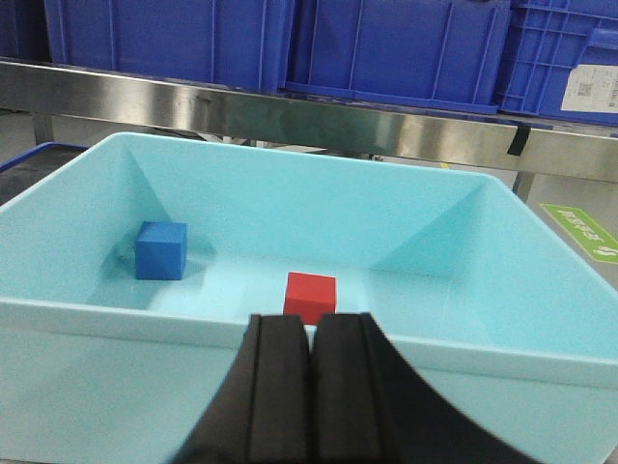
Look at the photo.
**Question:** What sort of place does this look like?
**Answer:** A workspace with plastic bins and metal rails.

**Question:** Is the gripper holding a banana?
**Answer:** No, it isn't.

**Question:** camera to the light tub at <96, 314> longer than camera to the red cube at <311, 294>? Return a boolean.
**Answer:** False

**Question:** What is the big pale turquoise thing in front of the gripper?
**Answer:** It's an open plastic tub with a wide rim.

